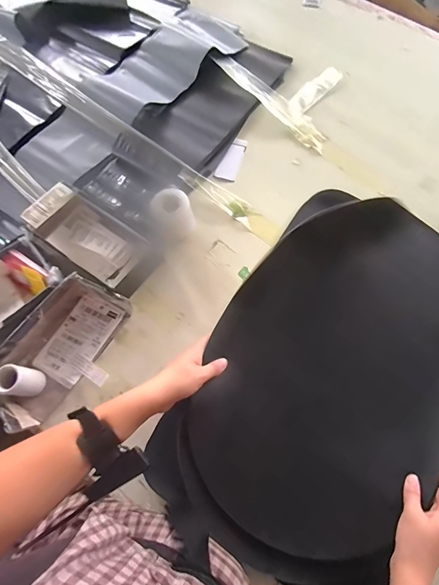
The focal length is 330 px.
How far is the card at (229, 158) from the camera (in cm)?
68.6
